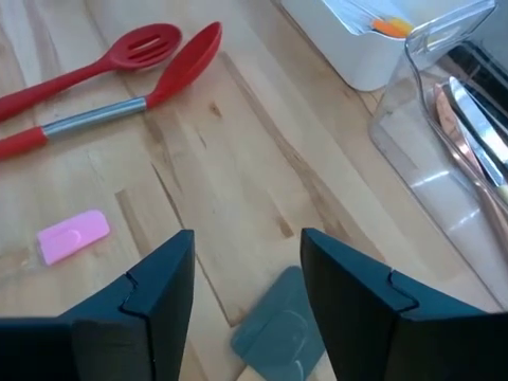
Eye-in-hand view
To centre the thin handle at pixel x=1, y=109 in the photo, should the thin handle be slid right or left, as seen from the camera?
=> right
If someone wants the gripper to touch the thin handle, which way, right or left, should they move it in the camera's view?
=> left
